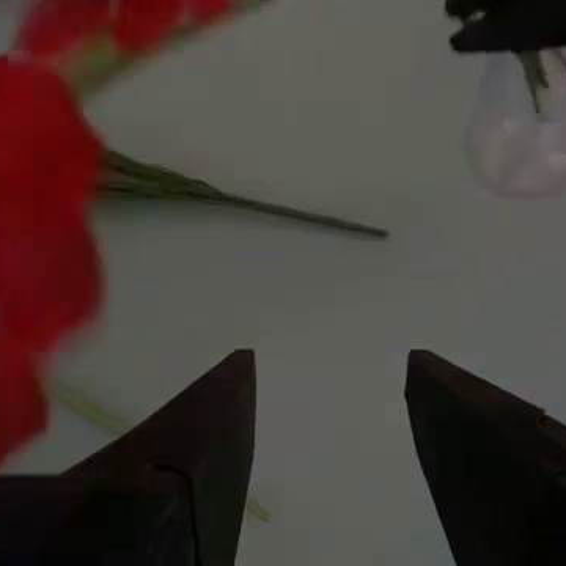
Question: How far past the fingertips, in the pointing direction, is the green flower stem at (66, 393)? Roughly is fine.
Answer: About 11 centimeters.

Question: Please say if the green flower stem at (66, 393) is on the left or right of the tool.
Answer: My answer: left.

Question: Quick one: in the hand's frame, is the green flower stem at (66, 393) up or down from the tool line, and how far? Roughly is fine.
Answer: Offset is 8 centimeters down.

